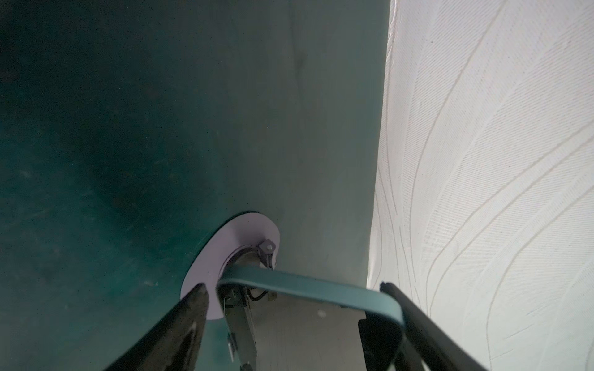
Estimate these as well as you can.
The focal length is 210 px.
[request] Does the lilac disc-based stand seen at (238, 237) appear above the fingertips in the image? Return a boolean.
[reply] True.
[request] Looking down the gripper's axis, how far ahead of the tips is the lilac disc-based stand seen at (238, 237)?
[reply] Close to 5.8 cm.
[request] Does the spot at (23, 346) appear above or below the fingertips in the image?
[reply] In the image, the spot at (23, 346) is below the fingertips.
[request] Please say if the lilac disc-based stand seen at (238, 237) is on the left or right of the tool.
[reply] Looks like left.
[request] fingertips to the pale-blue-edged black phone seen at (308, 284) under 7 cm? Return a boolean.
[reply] true
